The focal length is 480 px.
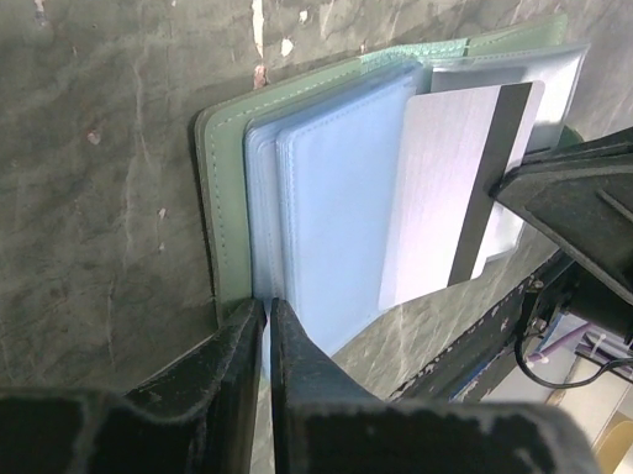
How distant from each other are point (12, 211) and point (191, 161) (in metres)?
0.04

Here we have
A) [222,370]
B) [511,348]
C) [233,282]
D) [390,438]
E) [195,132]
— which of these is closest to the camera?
[390,438]

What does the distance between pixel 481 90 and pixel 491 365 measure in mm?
299

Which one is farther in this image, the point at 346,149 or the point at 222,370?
the point at 346,149

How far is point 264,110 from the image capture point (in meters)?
0.12

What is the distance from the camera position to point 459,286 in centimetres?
28.4

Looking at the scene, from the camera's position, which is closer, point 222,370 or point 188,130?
point 222,370

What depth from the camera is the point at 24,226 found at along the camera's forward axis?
9.2cm

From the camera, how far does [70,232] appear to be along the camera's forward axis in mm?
100

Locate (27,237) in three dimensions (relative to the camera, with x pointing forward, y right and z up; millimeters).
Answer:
(94, -58, 0)

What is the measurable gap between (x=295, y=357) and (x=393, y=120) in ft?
0.27

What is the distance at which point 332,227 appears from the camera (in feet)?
0.48

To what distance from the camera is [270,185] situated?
0.12m

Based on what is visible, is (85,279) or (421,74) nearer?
(85,279)

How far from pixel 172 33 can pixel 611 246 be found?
0.17m

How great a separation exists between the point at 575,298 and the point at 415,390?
0.23 meters

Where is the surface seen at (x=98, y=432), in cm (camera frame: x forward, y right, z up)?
(3.3, -1.5, -1.4)

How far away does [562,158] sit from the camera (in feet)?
0.60

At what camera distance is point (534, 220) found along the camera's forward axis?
0.19 m

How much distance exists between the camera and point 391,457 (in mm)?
31

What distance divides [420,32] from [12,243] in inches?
5.32

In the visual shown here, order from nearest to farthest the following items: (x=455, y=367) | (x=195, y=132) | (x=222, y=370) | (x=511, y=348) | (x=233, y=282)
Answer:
(x=222, y=370) < (x=195, y=132) < (x=233, y=282) < (x=455, y=367) < (x=511, y=348)

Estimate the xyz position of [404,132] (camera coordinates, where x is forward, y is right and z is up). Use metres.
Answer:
(0.155, 0.027, 0.033)
